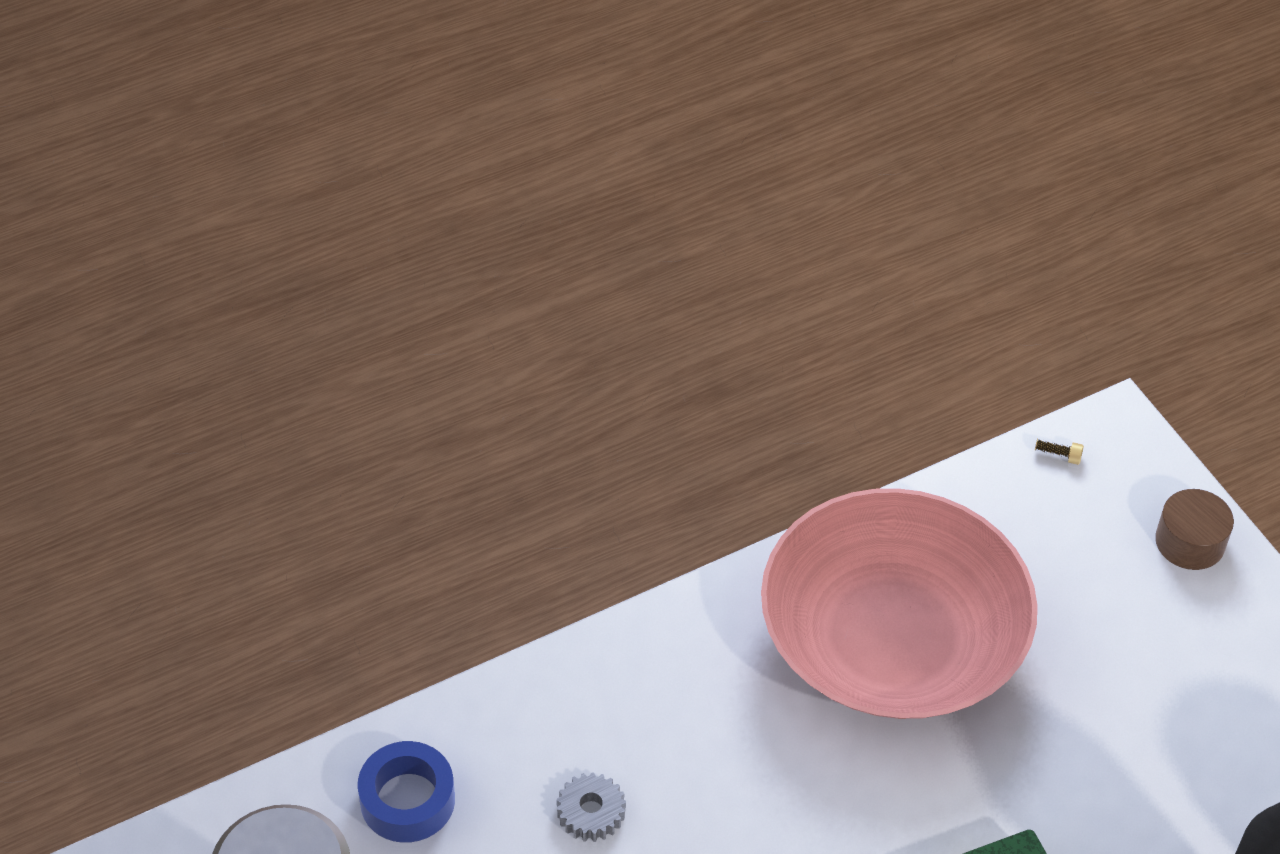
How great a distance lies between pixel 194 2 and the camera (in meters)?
2.57

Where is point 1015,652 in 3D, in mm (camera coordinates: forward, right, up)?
(1324, 203, -122)

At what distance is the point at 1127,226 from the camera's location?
7.835 ft

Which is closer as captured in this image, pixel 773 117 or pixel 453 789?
pixel 453 789

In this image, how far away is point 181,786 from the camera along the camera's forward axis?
6.536 feet

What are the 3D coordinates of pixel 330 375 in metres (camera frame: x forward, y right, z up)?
(2.260, -0.286, 0.048)

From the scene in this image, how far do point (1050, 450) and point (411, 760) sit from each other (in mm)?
423

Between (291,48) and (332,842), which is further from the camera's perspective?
(291,48)

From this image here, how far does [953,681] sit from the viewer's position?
133.9 centimetres

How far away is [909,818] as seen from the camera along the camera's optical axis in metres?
1.29

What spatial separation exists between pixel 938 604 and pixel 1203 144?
1218 millimetres

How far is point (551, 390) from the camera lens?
2.25 m

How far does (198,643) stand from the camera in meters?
2.08

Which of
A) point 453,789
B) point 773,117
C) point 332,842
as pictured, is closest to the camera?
point 332,842

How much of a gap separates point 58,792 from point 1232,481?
41.59 inches

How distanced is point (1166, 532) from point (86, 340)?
1219 mm

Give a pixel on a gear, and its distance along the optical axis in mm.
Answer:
(594, 820), 1280 mm

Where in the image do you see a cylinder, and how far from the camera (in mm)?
(1194, 529), 1383 mm

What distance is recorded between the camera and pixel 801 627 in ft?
4.44
